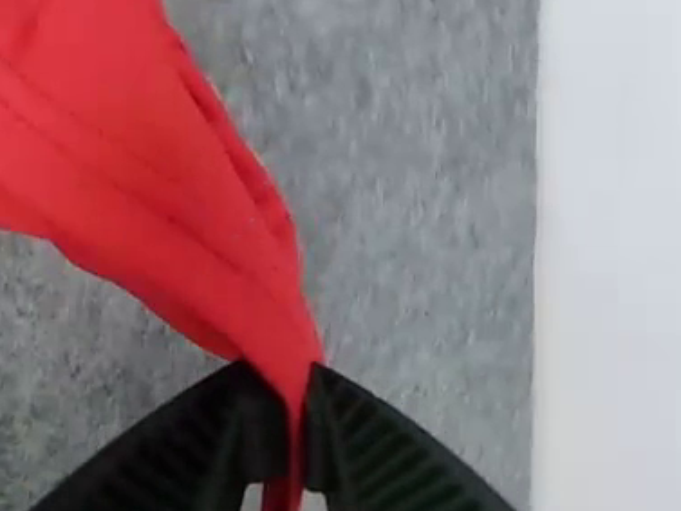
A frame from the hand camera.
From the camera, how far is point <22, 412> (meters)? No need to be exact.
Approximately 0.24 m.

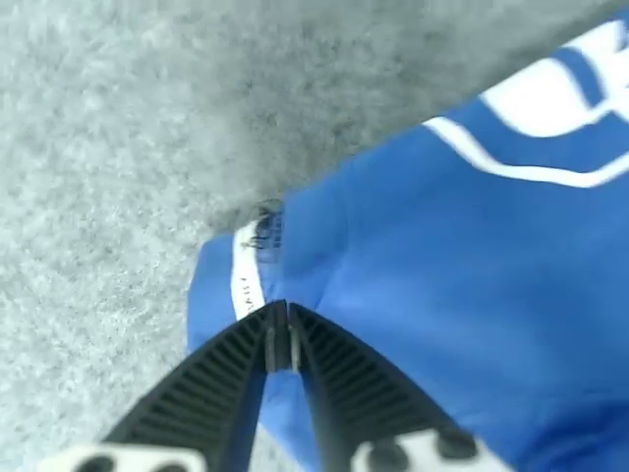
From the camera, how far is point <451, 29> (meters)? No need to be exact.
Approximately 0.14 m.

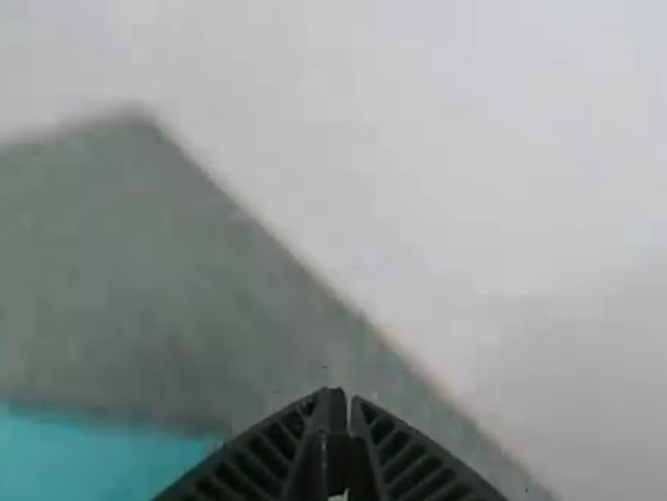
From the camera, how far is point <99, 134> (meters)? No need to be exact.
Approximately 0.65 m.

